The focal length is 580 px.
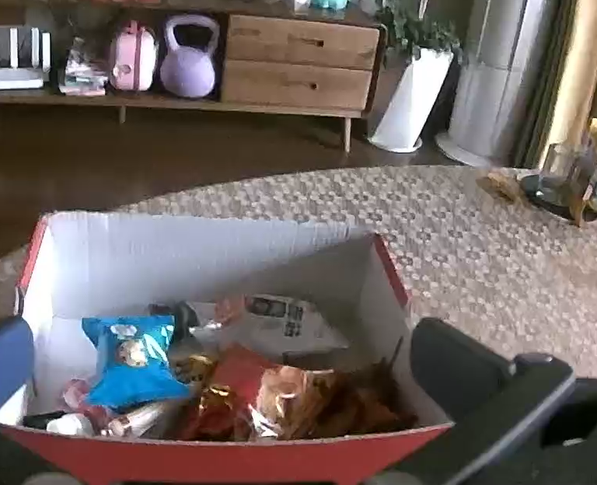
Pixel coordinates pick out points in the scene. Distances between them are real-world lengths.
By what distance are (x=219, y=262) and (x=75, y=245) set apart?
0.120 m

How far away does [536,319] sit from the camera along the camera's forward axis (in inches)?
23.70

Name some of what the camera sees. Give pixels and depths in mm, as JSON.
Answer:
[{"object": "red box", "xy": [239, 458], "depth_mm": 293}, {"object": "patterned table", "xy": [511, 264], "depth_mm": 686}]

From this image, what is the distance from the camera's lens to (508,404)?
3.36 inches

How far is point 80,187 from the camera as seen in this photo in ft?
5.180

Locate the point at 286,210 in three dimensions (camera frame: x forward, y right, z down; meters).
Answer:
(0.703, -0.015, -0.039)

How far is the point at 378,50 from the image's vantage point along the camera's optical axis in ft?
6.018

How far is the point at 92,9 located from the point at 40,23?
186mm

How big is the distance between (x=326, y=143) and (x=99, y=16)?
912 mm

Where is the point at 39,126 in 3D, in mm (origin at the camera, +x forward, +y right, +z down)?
(1816, -883, -390)

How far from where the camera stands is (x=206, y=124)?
201.1 centimetres

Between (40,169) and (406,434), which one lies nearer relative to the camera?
(406,434)

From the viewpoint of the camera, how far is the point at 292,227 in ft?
1.562

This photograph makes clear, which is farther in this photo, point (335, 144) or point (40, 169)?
point (335, 144)

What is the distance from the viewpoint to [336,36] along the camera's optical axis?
1771 millimetres

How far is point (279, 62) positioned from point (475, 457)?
181.3cm

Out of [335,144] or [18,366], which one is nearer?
[18,366]

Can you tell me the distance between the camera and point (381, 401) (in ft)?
1.314
